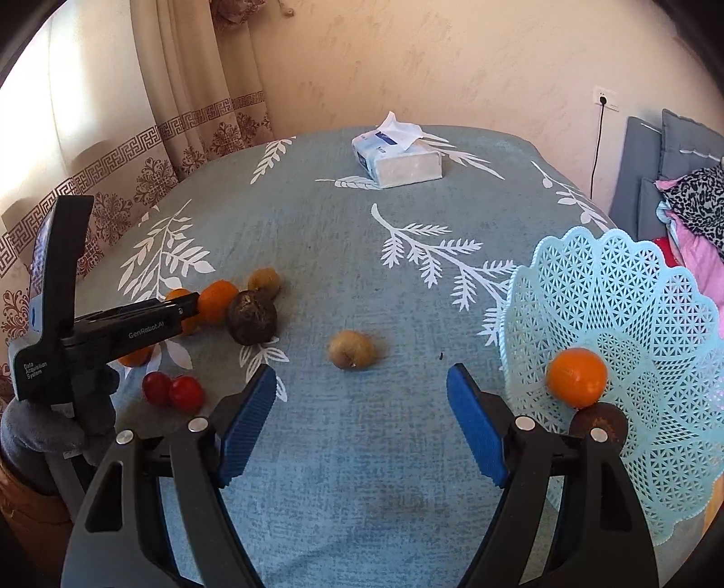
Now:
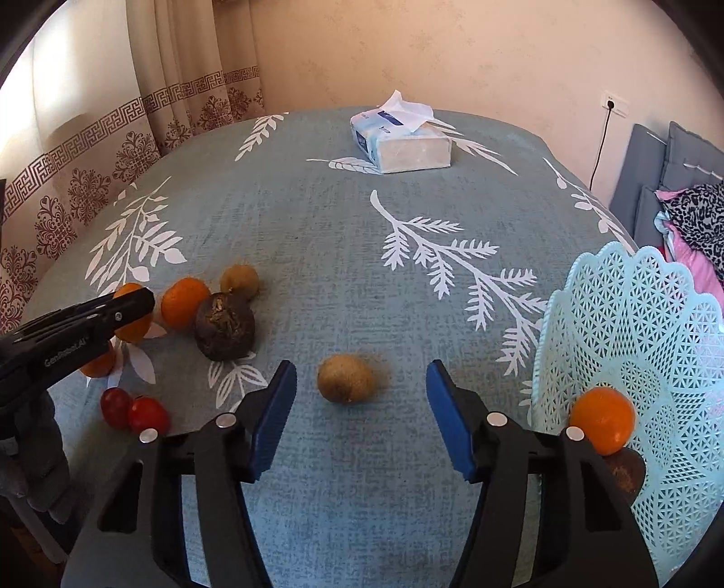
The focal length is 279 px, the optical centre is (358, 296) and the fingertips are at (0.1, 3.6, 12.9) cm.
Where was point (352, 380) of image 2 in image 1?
[357, 352]
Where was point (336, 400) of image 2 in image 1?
[345, 368]
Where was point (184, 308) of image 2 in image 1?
[218, 304]
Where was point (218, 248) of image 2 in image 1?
[242, 259]
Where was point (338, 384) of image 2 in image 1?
[346, 356]
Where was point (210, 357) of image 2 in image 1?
[240, 342]
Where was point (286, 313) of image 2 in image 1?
[303, 306]
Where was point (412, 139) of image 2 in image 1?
[405, 156]
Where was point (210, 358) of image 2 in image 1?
[241, 343]
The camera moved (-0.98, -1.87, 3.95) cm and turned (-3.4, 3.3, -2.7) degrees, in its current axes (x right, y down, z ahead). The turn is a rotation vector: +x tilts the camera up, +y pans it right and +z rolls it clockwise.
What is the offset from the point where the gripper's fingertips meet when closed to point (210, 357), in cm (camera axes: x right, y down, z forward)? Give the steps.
In image 1: (240, 342)
Lens distortion: too large to triangulate
Depth by eye ≈ 14.7 cm
Right of the camera ≈ -8.9 cm
Down from the camera ≈ 3.6 cm
From the fingertips = (right, down, depth) − fingertips = (-8.9, 3.6, 14.7) − (0.1, 3.6, 12.9) = (-9.0, 0.0, 1.8) cm
Between the fingers? no
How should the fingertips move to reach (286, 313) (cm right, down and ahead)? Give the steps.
In image 1: (303, 306)
Lens distortion: small
Corrected for the turn = (303, 306) rotated by (3.4, -3.3, 2.7) degrees = (286, 286)
Disparity in y = 286 − 313 = -27 px
Pixels from centre = 286 − 296 = -10 px
Depth = (focal length × move down − pixels from centre × move ahead) ÷ disparity = (279 × (-1.87) − (-10) × 3.95) ÷ (-27) = (-521.73 − (-39.5)) ÷ (-27) = -482.23 ÷ (-27) = 17.9 cm
Right of the camera = (x − centre x) × depth ÷ focal length = (286 − 358) × 17.9 ÷ 279 = -4.6 cm
Down from the camera = (y − centre y) × depth ÷ focal length = (313 − 296) × 17.9 ÷ 279 = 1.1 cm
From the fingertips = (right, down, depth) − fingertips = (-4.6, 1.1, 17.9) − (0.1, 3.6, 12.9) = (-4.7, -2.5, 5.0) cm
Between the fingers? no
